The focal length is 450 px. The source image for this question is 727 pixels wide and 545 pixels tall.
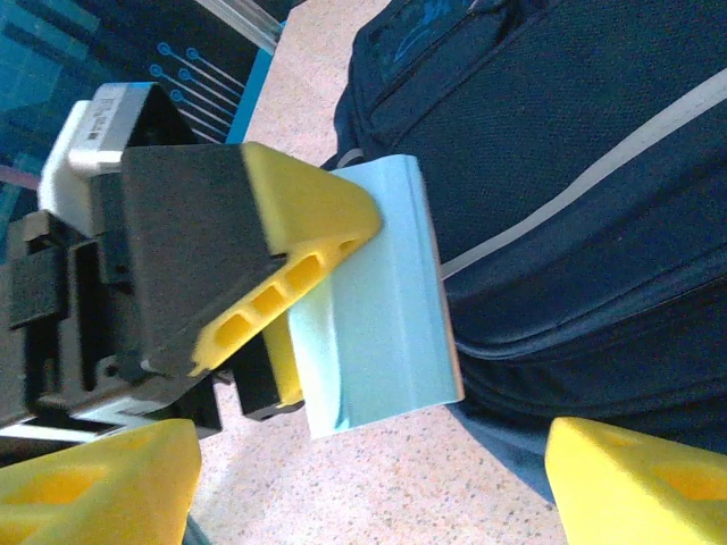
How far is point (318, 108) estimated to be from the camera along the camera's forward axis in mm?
550

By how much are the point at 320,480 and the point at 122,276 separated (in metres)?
0.309

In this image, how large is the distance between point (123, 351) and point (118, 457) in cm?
4.0

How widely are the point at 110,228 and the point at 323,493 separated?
0.313m

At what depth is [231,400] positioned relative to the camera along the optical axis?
1.627ft

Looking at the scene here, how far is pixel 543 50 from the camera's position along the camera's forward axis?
0.720 ft

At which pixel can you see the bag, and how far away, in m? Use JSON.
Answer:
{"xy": [568, 170], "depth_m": 0.188}

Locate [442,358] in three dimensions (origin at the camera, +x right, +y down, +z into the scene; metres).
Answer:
(0.020, 0.021, 0.116)

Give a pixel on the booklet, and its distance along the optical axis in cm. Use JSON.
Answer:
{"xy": [381, 307], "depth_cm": 12.2}

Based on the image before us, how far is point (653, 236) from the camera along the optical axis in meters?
0.156

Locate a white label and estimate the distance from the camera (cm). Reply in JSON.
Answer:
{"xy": [108, 108], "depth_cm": 16.5}

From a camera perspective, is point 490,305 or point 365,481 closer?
point 490,305

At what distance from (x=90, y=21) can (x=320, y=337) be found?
0.711m

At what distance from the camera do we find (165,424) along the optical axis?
0.087 metres

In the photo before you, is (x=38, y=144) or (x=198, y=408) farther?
(x=38, y=144)

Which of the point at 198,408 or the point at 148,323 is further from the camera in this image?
the point at 198,408

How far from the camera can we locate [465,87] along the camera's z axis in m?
0.249

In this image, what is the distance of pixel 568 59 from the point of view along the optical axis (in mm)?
208

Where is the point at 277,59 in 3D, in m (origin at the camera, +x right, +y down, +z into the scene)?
(-0.136, -0.338, 0.686)

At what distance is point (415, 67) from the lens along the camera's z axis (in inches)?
11.77
